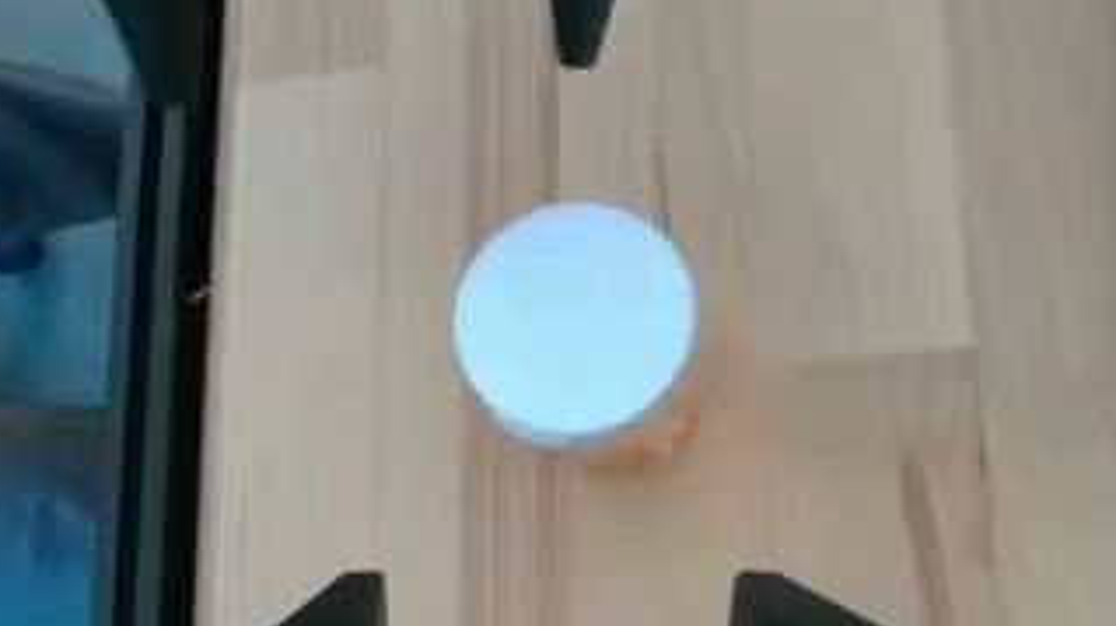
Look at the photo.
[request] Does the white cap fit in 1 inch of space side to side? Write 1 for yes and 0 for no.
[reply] 0
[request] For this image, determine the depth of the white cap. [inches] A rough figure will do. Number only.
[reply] 8
